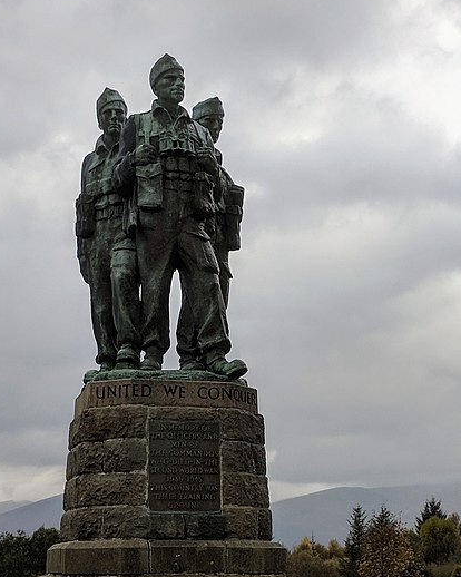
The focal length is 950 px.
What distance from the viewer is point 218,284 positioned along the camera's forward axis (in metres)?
11.2

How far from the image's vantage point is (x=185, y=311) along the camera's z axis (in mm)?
11568

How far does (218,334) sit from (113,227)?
1916 mm

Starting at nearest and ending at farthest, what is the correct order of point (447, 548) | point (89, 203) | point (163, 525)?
point (163, 525) → point (89, 203) → point (447, 548)

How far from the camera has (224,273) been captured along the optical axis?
1185 cm

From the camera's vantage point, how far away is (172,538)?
9560mm

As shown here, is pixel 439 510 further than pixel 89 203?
Yes

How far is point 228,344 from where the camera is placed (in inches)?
434

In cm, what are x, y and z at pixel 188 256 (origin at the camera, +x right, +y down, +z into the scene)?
(-49, -37, 1110)

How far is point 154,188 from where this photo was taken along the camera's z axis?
429 inches

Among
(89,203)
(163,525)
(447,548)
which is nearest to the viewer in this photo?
(163,525)

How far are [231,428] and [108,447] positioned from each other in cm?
132

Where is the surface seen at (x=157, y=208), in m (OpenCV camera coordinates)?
(-0.84, -0.91, 10.88)

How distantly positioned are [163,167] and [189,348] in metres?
2.17

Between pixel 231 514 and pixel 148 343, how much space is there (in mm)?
2199

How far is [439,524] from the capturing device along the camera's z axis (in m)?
50.4

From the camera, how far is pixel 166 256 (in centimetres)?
1105

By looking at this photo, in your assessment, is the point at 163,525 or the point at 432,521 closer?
the point at 163,525

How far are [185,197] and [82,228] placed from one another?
158 centimetres

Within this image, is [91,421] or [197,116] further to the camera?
[197,116]

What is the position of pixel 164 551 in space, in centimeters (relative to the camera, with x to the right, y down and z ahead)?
(-65, 259, 936)

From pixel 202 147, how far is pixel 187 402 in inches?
120

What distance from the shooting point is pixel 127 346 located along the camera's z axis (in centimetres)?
1090
